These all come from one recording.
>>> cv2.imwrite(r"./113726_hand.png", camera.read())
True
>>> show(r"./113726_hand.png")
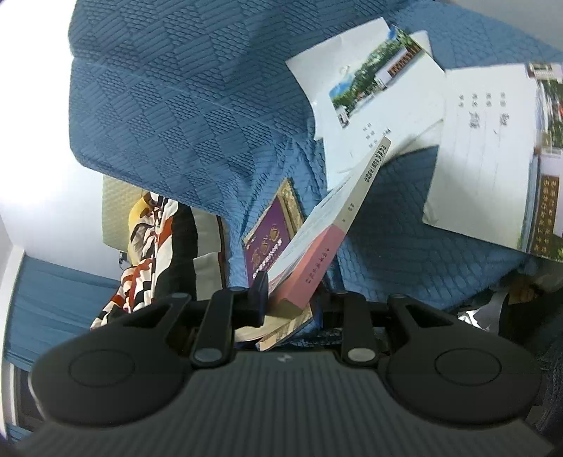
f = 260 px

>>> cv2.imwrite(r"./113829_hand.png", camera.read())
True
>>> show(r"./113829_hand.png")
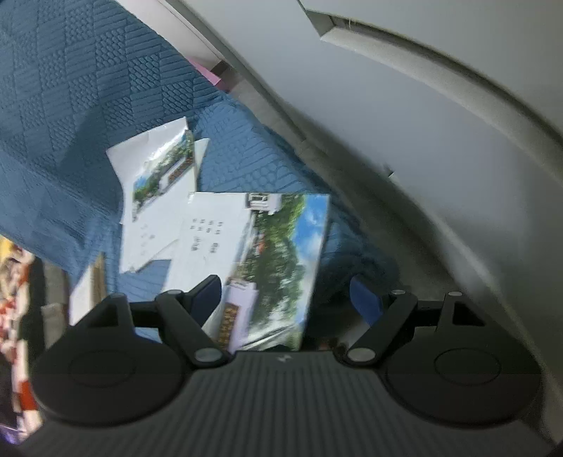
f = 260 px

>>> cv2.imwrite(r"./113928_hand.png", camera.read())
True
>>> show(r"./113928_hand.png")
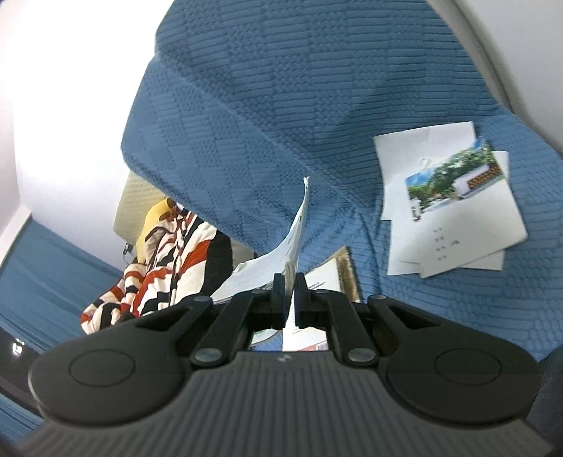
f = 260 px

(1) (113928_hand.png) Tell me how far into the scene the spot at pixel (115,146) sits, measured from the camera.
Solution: 1570 millimetres
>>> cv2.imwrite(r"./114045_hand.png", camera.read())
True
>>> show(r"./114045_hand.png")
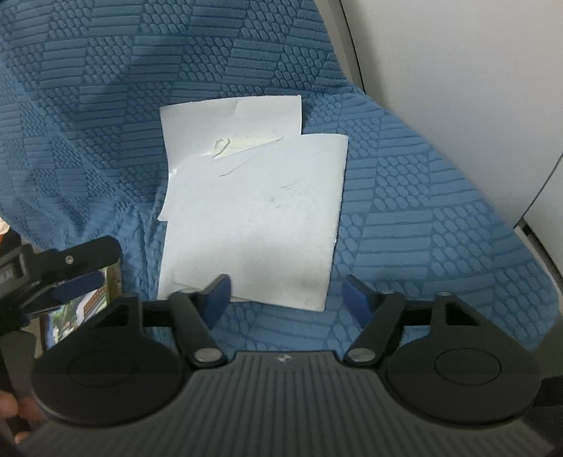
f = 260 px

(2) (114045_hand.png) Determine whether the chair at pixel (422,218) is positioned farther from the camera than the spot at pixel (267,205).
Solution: no
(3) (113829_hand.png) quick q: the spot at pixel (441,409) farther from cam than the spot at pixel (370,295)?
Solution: no
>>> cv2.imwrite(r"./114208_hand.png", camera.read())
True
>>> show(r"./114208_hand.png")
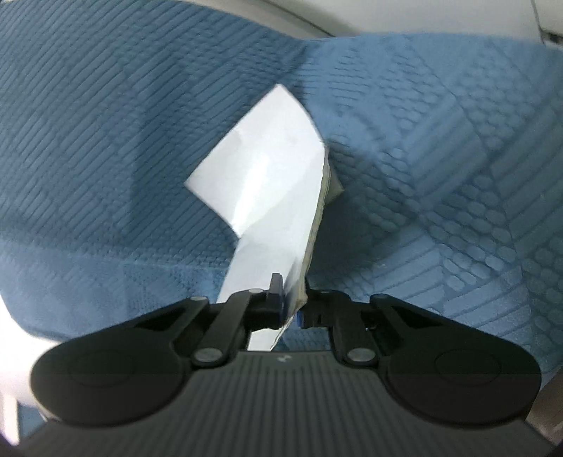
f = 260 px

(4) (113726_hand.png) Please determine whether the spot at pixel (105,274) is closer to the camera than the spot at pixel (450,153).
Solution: no
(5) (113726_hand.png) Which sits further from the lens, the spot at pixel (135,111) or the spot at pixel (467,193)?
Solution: the spot at pixel (135,111)
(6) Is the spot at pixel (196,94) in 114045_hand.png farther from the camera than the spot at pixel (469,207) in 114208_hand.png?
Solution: yes
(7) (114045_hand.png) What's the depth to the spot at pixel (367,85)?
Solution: 400 millimetres
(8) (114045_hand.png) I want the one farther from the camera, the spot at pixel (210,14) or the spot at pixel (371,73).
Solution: the spot at pixel (371,73)
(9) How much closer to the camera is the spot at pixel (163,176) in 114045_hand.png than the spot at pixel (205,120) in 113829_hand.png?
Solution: 54 millimetres
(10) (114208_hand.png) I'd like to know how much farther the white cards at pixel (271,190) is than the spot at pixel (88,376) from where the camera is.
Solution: 275 millimetres
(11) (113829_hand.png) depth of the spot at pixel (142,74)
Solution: 328 millimetres
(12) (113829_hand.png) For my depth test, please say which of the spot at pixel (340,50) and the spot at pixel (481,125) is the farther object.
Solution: the spot at pixel (340,50)
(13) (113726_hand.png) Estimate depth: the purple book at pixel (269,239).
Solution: 441 millimetres
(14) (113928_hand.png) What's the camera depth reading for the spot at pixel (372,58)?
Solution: 310 millimetres
